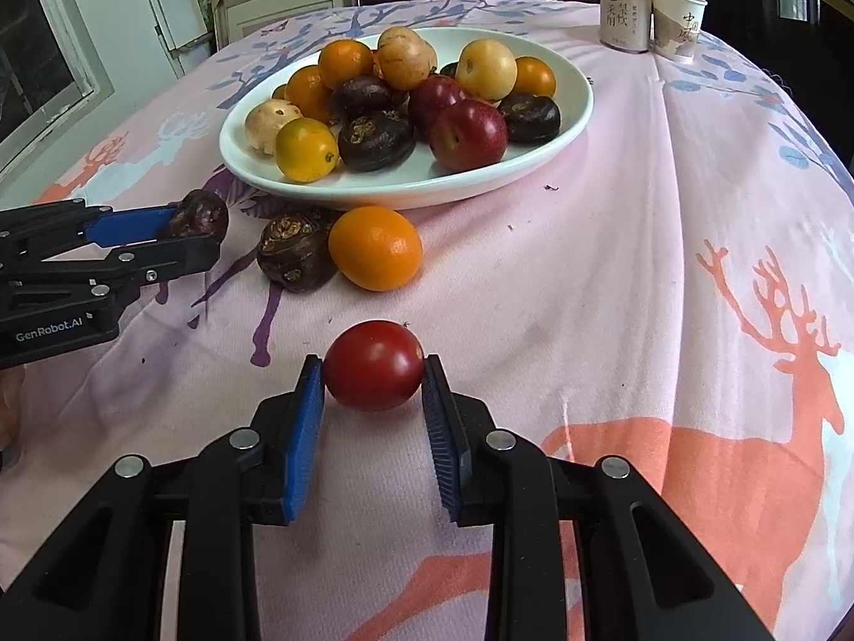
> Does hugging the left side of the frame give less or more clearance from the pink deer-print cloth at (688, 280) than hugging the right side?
more
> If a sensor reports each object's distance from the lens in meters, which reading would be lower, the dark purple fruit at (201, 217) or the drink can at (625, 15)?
the dark purple fruit
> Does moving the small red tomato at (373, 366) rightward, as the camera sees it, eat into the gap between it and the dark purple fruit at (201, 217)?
no
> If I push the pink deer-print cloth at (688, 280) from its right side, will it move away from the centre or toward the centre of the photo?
toward the centre
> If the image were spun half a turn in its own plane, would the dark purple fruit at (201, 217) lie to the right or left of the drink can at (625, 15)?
right
